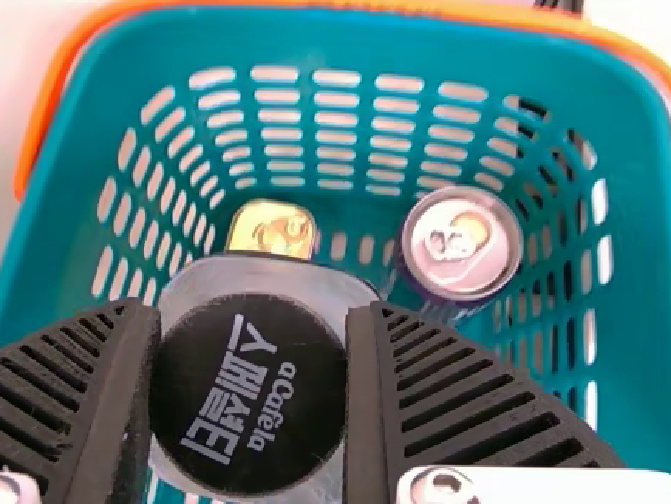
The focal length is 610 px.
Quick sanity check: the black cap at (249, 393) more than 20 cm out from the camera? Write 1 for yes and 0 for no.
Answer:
0
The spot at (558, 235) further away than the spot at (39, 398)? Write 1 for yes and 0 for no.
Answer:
1
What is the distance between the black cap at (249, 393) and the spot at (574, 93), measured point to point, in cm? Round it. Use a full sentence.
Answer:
Going straight from the black cap at (249, 393) to the spot at (574, 93) covers 25 cm.
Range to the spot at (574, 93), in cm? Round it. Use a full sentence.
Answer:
The z-distance from the camera to the spot at (574, 93) is 30 cm.
